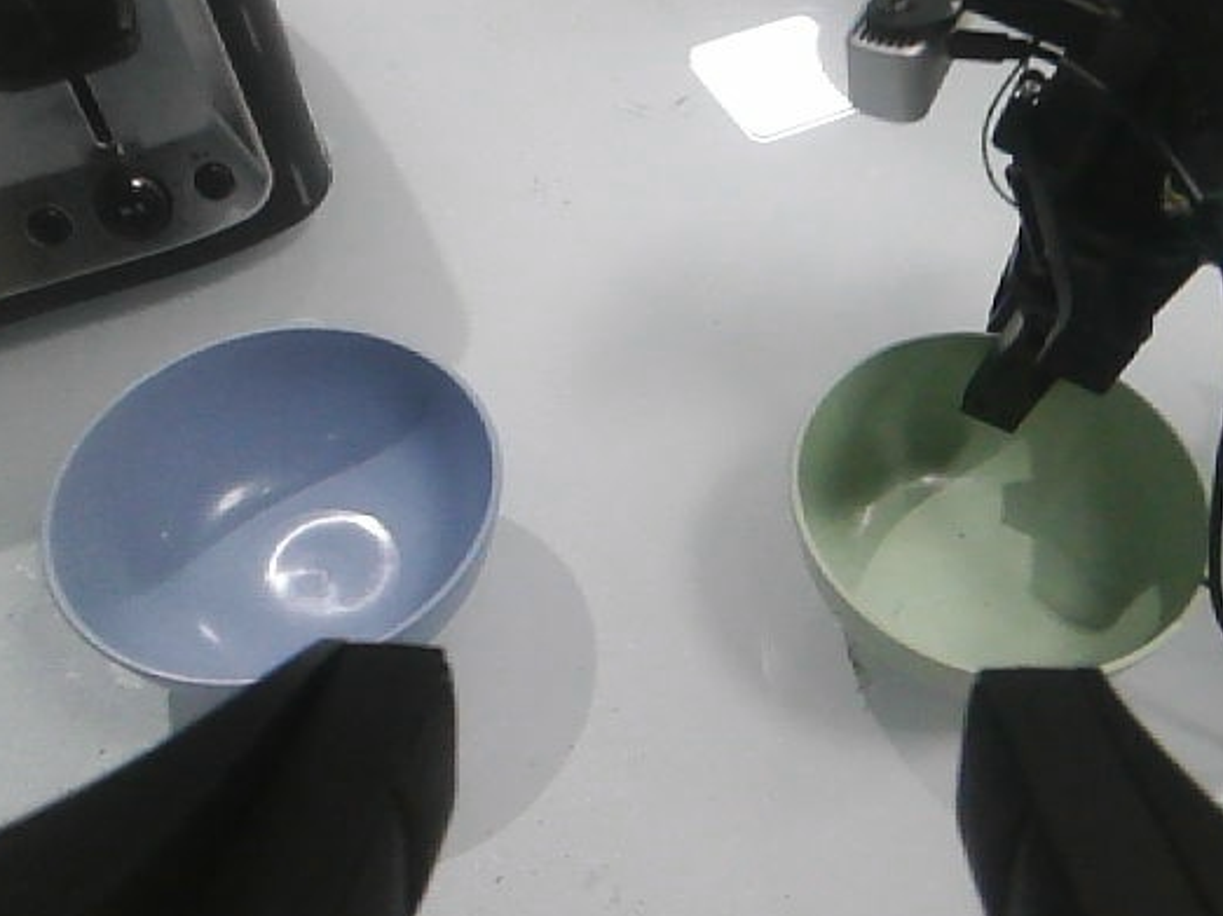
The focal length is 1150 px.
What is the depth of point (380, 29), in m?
0.59
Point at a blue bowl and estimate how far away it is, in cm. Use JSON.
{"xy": [282, 495], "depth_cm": 41.4}
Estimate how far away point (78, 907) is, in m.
0.07
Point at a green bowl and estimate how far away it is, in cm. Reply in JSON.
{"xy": [968, 544], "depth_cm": 41.5}
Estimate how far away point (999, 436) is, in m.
0.42
